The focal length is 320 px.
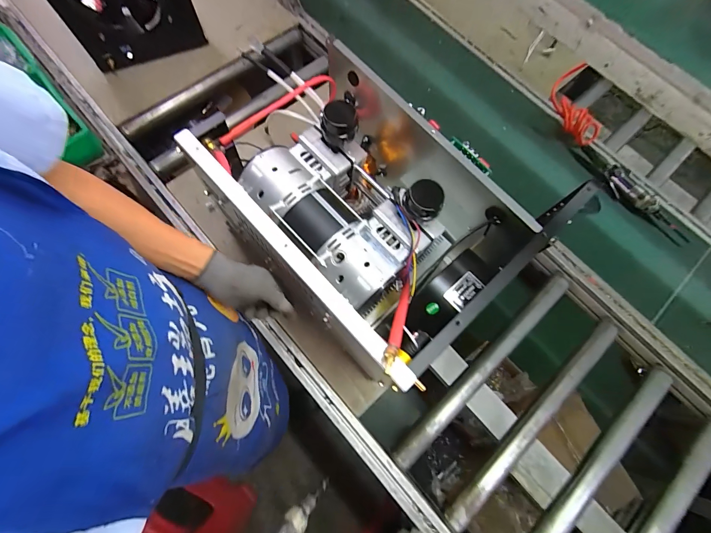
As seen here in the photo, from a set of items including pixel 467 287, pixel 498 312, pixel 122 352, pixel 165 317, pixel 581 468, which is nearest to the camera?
pixel 122 352

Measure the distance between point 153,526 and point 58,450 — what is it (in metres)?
0.921

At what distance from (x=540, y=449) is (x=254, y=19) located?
1.565 meters

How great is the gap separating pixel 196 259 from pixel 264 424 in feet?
1.066

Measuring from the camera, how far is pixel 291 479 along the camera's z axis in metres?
1.221

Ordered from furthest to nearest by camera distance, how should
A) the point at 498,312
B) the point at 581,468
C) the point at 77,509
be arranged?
the point at 498,312 > the point at 581,468 > the point at 77,509

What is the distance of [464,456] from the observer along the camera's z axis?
1.185m

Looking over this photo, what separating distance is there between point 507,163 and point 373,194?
50.2 cm

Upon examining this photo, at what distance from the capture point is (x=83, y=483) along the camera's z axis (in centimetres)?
20.7

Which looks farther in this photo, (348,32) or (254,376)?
(348,32)

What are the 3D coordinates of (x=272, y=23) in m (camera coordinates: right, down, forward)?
(-0.259, -0.765, 1.017)

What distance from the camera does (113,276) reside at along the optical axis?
27.9 centimetres

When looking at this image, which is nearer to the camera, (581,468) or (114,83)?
(581,468)

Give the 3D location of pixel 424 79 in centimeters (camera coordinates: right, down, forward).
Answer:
(20.1, -54.4, 94.3)

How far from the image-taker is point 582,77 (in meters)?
1.128

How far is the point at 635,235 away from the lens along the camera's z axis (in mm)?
864

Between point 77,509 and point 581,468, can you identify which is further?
point 581,468

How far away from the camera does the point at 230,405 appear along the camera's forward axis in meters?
0.452

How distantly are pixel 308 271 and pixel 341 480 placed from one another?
3.541 feet

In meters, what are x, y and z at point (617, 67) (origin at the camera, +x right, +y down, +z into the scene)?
(0.414, -0.314, 0.511)

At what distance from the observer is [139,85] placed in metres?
1.071

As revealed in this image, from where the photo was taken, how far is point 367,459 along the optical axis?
25.19 inches

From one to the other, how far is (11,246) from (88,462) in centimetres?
14.6
